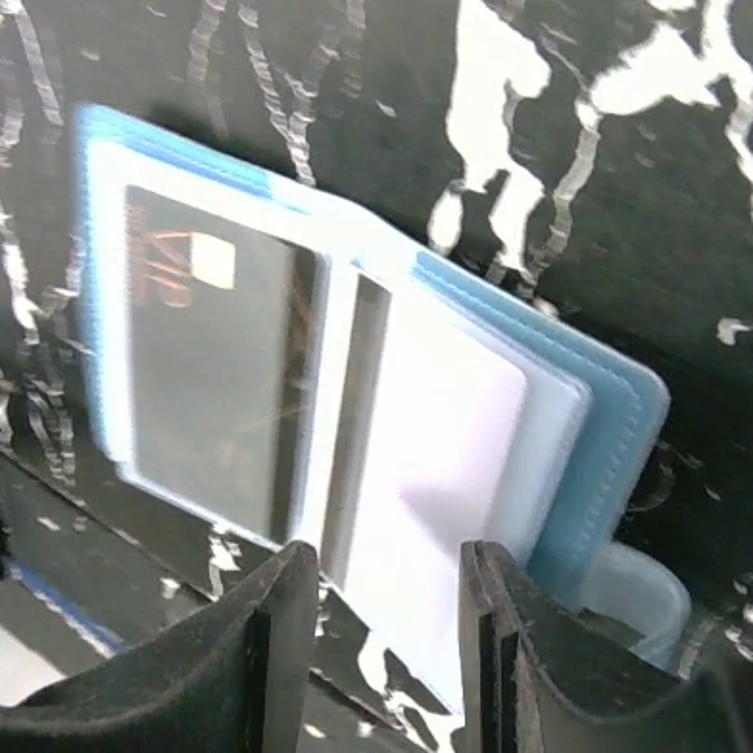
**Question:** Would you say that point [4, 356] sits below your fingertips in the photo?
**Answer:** No.

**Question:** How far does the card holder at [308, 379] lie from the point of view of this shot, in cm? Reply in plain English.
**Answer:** It's 17.0cm away.

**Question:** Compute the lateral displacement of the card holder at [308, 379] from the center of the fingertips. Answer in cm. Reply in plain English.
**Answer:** Should be 1.8cm to the left.

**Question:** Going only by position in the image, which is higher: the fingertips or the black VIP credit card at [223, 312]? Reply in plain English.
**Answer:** In the image, the black VIP credit card at [223, 312] appears higher than the fingertips.

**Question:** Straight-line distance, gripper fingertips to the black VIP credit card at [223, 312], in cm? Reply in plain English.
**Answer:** Around 7.0cm, I'd say.

